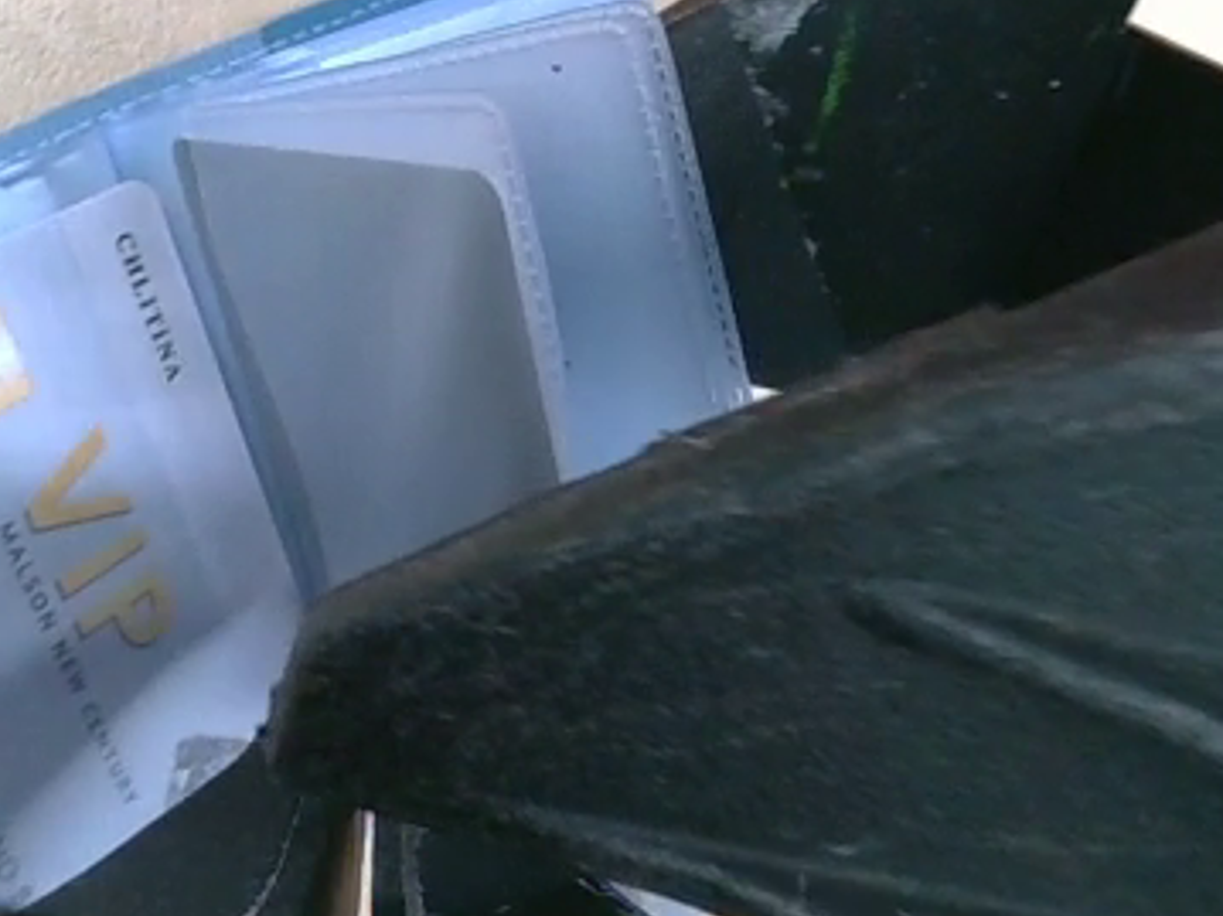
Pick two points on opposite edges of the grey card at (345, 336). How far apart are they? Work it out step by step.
True size ≈ 3.5 cm
Edges: (242, 369), (519, 283)
Size in pixels = √((519 − 242)² + (369 − 283)²) = 290 px
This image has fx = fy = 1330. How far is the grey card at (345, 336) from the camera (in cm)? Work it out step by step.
Distance = focal length × true size ÷ size in pixels = 1330 × 3.5 ÷ 290 = 16.1 cm
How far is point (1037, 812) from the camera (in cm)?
7.7
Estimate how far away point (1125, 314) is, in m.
0.065
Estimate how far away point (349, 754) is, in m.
0.085
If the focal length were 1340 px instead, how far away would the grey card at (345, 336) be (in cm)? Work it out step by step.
Distance = focal length × true size ÷ size in pixels = 1340 × 3.5 ÷ 290 = 16.2 cm
